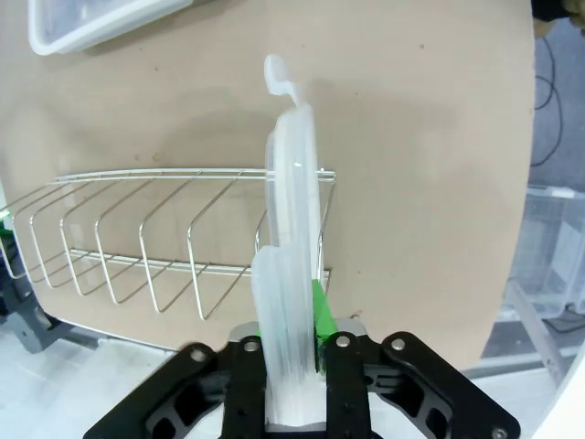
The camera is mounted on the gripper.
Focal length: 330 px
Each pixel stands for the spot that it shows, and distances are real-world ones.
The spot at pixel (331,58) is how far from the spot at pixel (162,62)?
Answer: 13.8 cm
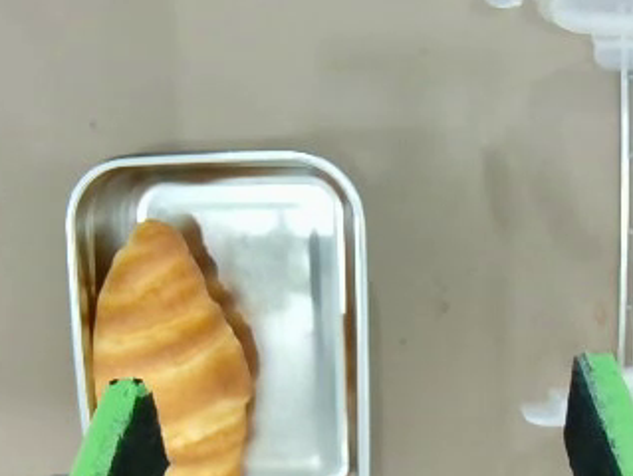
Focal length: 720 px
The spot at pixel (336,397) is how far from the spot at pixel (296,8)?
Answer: 19.0 cm
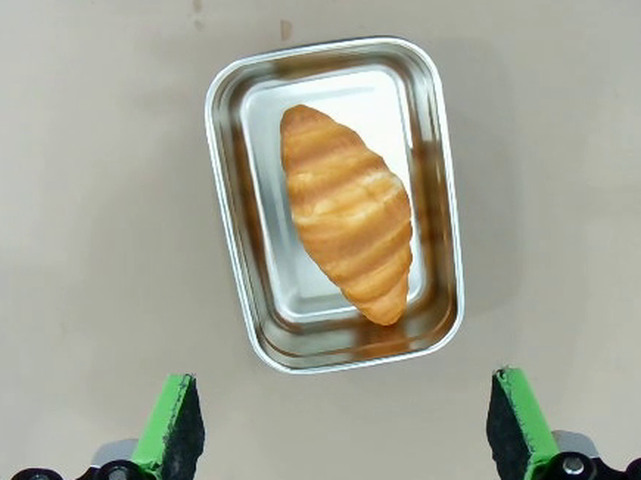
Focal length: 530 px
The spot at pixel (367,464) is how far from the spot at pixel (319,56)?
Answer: 30.2 cm
